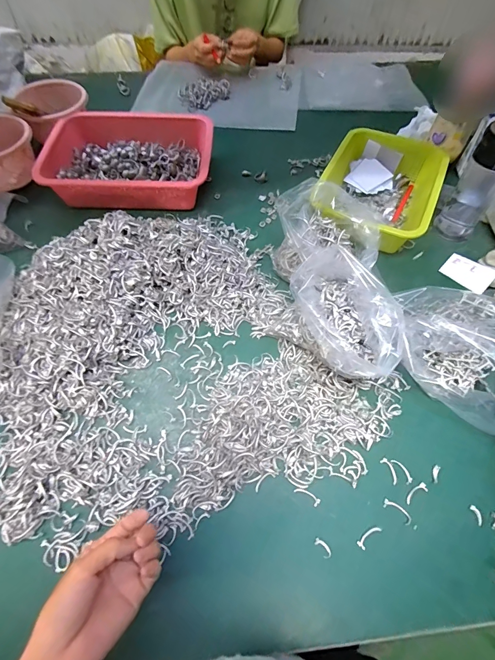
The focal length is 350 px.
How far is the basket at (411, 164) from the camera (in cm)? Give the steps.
Edge pixels: (323, 171), (435, 206)
Actual size ≈ 21.5 cm
Apparent size = sqrt((435 - 323)^2 + (206 - 171)^2) = 117 px
Depth = focal length * actual size / apparent size = 350 * 21.5 / 117 = 64.3 cm
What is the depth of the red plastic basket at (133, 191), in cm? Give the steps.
Edge pixels: (36, 159), (209, 166)
Actual size ≈ 33.6 cm
Apparent size = sqrt((209 - 36)^2 + (166 - 159)^2) = 173 px
Depth = focal length * actual size / apparent size = 350 * 33.6 / 173 = 68.0 cm
